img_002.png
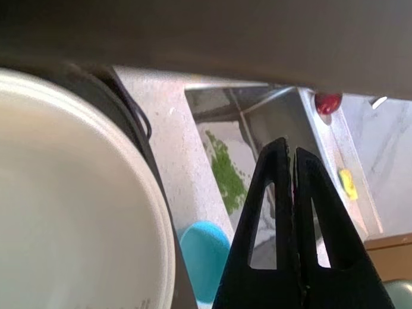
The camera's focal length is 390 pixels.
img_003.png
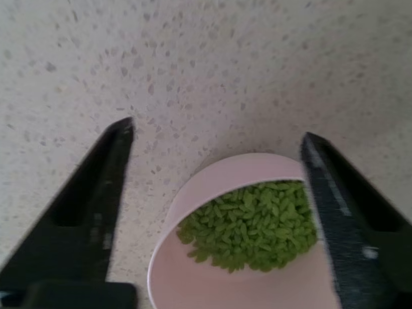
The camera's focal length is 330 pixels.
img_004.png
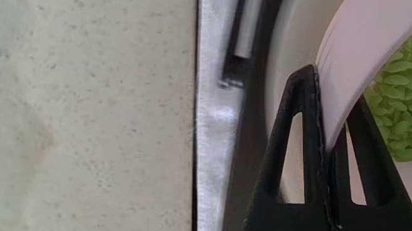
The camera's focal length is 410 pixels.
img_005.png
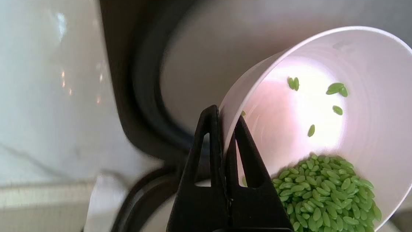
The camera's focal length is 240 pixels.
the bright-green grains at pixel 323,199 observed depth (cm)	15.4
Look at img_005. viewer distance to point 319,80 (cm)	16.6
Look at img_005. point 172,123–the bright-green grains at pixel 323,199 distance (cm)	15.3
